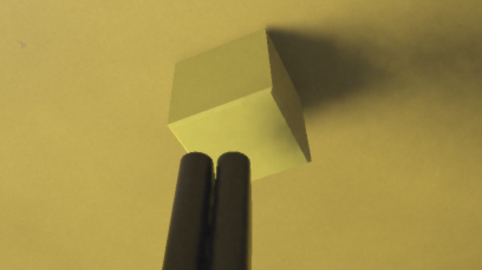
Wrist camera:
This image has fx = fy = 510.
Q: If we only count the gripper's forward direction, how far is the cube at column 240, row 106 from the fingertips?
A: Something like 22 mm.
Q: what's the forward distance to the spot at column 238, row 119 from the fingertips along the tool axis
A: About 22 mm.
